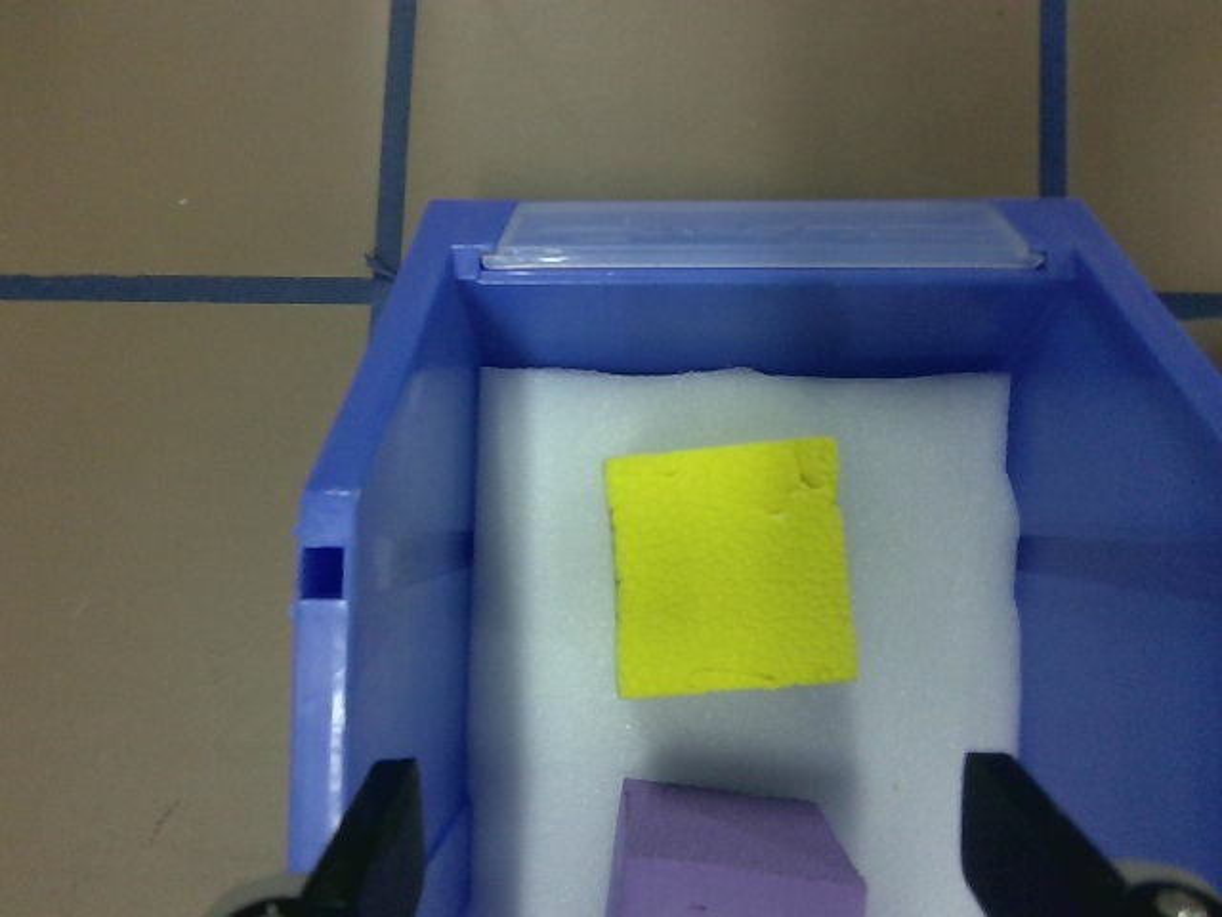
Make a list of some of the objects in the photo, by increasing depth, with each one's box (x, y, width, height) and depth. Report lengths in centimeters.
1. yellow foam block: [605, 437, 252, 260]; 21.2 cm
2. purple foam block: [607, 779, 258, 138]; 21.9 cm
3. blue plastic bin: [290, 201, 932, 716]; 22.1 cm
4. white foam sheet: [468, 369, 552, 548]; 27.1 cm

